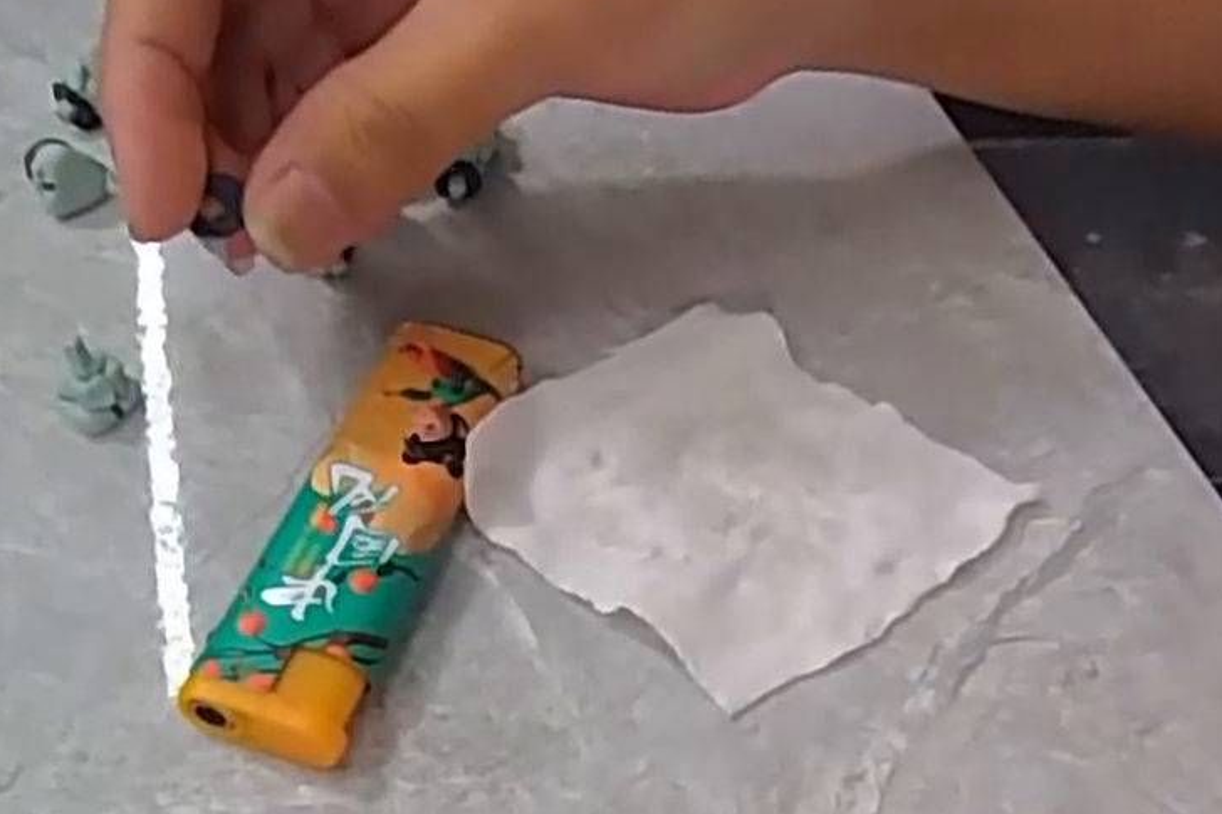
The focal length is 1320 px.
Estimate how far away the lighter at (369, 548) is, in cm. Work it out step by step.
Edge pixels: (465, 332), (252, 752)
Physical size ≈ 7.0 cm
Size in pixels = √((465 - 252)² + (752 - 332)²) = 471 px
Distance from the camera = focal length × physical size / size in pixels = 1320 × 7.0 / 471 = 19.6 cm
